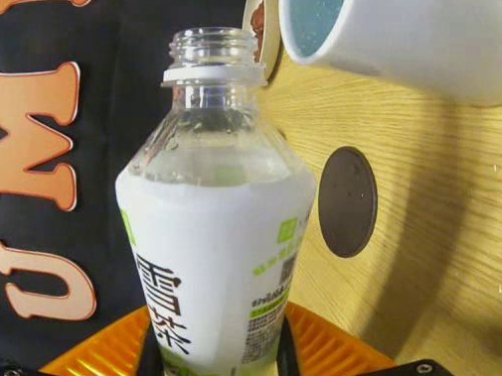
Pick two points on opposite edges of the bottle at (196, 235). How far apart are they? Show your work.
Physical span ≈ 5.1 cm
Opposite edges: (132, 251), (310, 208)
Span in the image = √((310 − 132)² + (251 − 208)²) = 183 px
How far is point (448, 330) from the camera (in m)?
0.133
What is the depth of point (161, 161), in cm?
8.4
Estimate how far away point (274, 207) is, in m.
0.078
